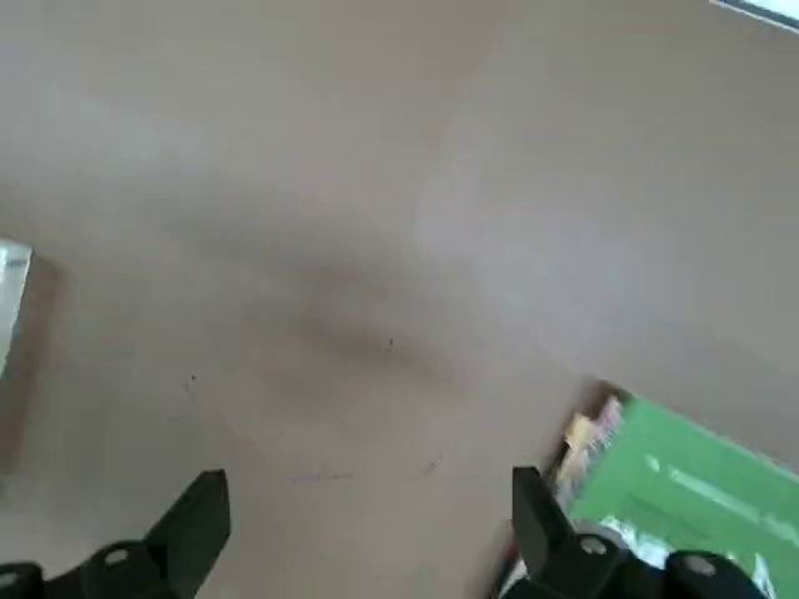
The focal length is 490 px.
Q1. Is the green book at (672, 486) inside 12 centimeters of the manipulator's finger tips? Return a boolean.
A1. false

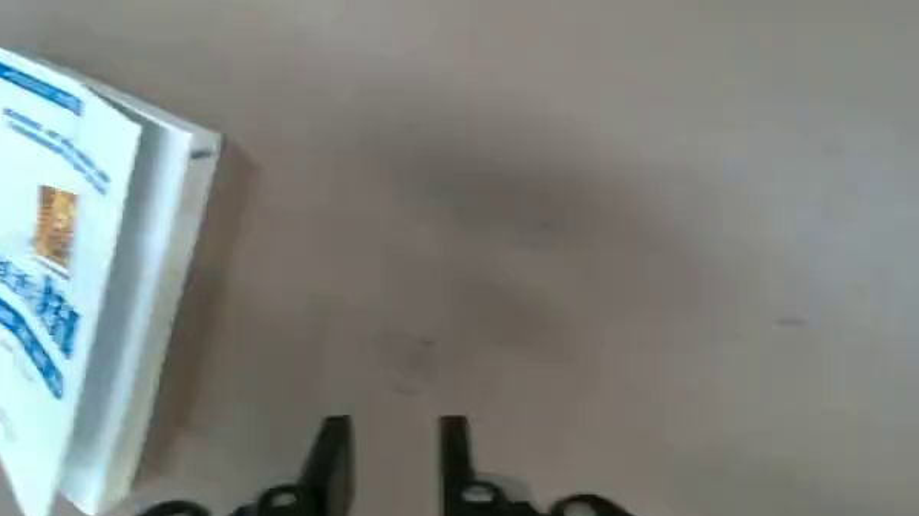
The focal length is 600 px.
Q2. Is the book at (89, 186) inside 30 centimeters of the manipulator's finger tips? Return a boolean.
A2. true

